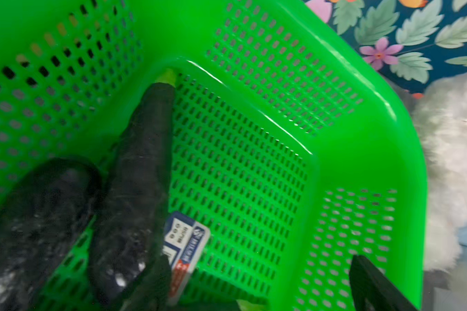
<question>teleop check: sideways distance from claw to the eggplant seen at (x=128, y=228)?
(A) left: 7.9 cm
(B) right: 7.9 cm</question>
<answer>A</answer>
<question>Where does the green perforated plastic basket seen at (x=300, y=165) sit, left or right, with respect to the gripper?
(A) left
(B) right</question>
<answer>B</answer>
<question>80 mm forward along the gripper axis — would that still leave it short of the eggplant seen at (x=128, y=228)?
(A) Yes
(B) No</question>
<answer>B</answer>
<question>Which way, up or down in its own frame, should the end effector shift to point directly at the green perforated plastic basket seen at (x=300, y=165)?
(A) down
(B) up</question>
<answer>A</answer>
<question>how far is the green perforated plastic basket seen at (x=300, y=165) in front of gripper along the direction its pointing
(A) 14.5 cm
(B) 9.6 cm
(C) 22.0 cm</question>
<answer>A</answer>
